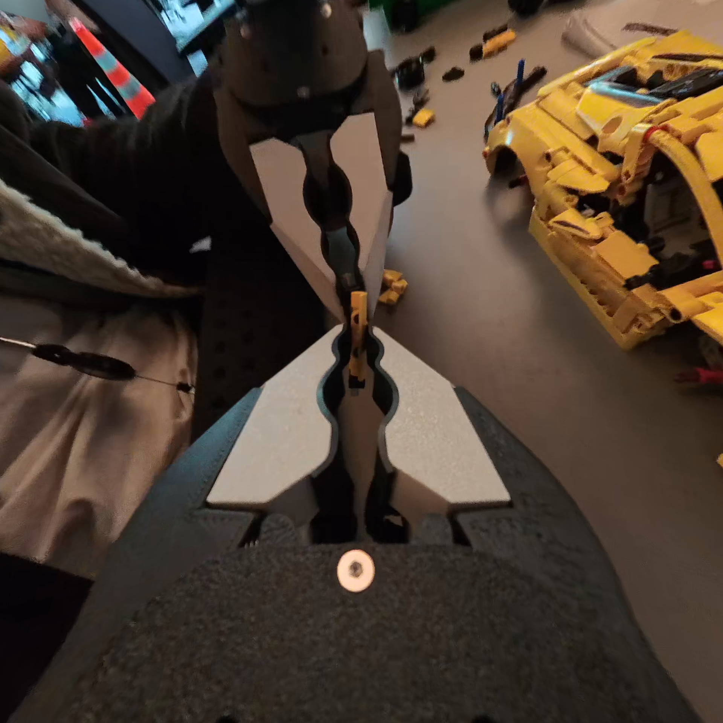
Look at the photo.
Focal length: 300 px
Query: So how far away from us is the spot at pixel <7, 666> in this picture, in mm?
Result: 143
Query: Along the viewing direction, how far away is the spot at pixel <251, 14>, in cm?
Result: 15.0
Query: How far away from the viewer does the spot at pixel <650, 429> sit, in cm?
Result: 14.3
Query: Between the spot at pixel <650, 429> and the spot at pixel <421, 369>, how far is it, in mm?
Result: 125
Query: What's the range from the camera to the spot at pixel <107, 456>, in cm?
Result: 20.7
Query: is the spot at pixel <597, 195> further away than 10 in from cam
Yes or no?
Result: no
